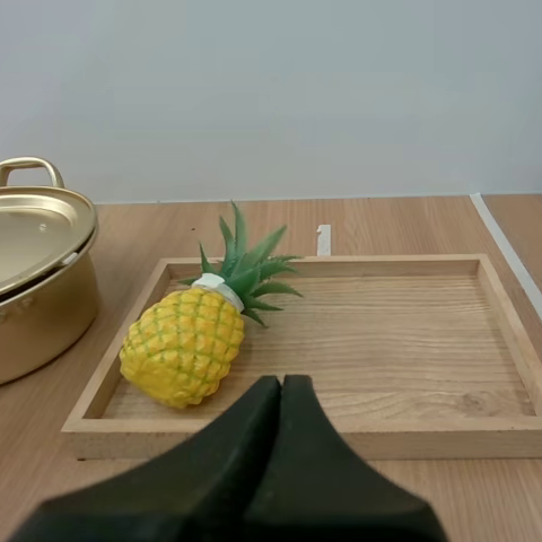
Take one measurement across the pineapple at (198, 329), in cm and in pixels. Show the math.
True size ≈ 12.9 cm
Edges: (146, 393), (285, 227)
Apparent size = √((285 - 146)² + (393 - 227)²) = 217 px
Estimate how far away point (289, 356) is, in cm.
28.4
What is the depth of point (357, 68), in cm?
40.5
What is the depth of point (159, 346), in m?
0.22
